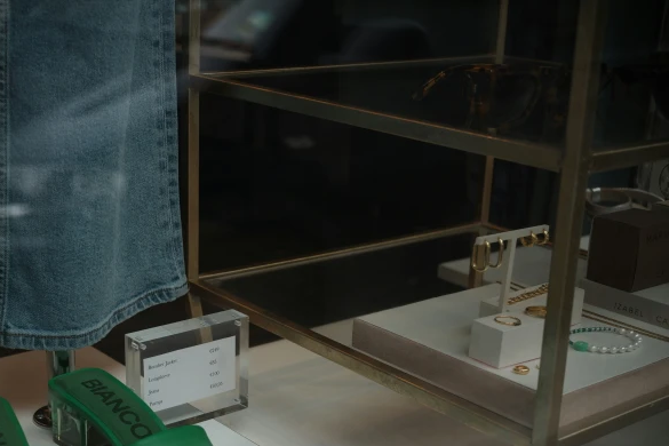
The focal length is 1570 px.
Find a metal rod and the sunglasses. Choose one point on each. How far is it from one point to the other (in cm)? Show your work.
Metal rod: pixel (390, 122), depth ≈ 154.0 cm
Sunglasses: pixel (509, 95), depth ≈ 151.1 cm
Difference across the image ≈ 11.4 cm
Depth difference = 154.0 - 151.1 = 2.9 cm
Total distance = √(difference across the image² + depth difference²) = √(11.4² + 2.9²) = 11.8 cm
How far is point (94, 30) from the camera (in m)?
1.559
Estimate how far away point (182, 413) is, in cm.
170.0
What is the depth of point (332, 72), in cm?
170.6
